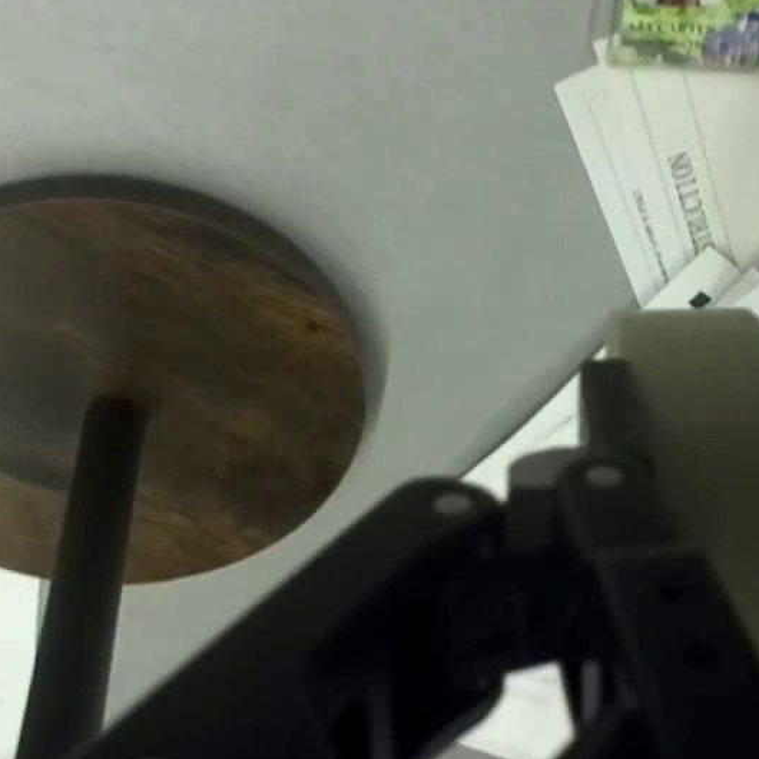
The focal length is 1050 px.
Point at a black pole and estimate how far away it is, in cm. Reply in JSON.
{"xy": [63, 715], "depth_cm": 25.4}
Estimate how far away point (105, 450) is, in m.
0.33
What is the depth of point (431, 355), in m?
0.38
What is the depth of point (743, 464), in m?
0.16
